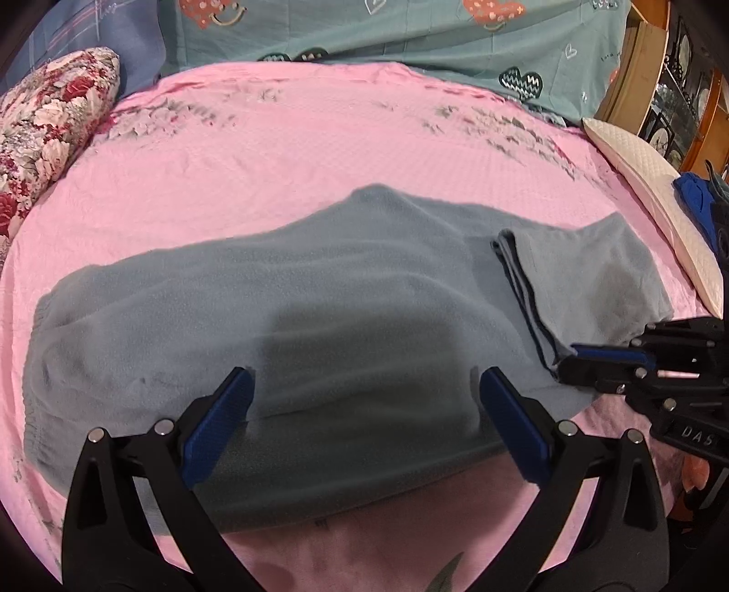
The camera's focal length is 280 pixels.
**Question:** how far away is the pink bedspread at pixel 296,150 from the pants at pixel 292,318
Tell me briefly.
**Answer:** 186 mm

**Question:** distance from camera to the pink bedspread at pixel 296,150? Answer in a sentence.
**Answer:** Its depth is about 240 mm.

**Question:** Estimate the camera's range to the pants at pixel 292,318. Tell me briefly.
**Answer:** About 131 mm from the camera.

